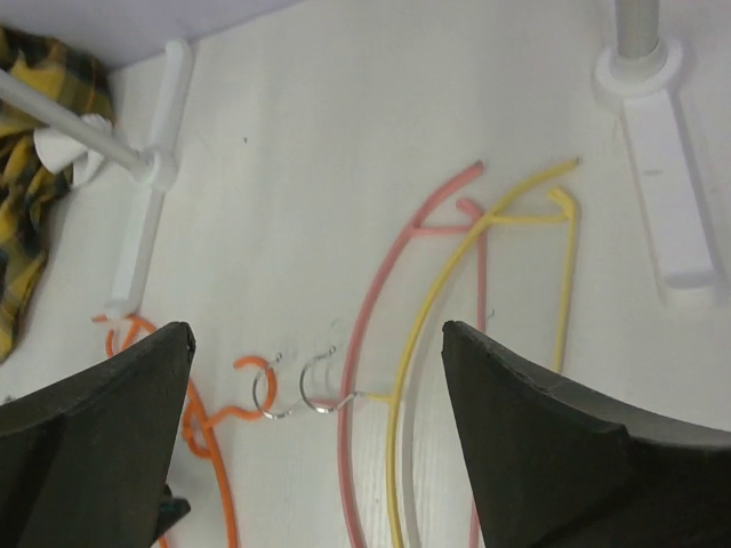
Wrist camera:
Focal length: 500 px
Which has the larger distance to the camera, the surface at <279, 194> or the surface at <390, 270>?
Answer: the surface at <279, 194>
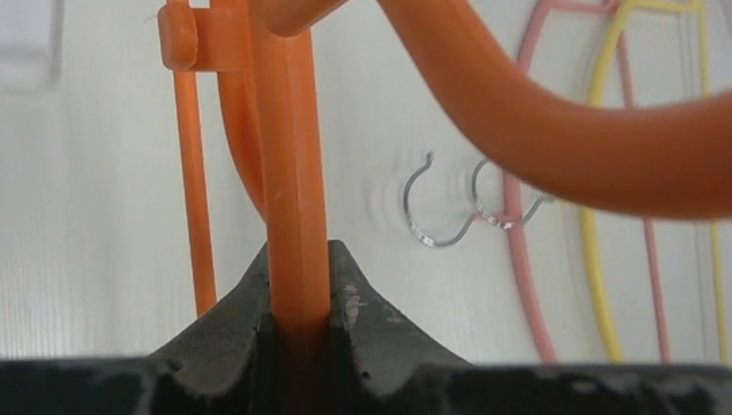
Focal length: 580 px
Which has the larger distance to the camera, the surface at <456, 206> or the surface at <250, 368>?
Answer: the surface at <456, 206>
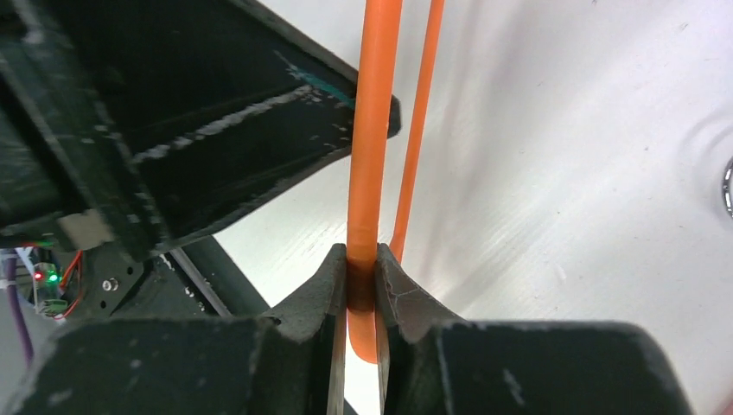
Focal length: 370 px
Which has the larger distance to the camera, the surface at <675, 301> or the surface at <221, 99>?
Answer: the surface at <675, 301>
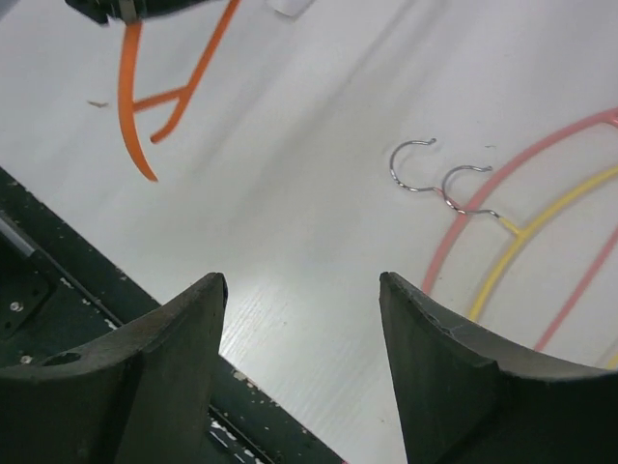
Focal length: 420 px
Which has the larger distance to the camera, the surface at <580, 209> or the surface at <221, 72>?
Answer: the surface at <221, 72>
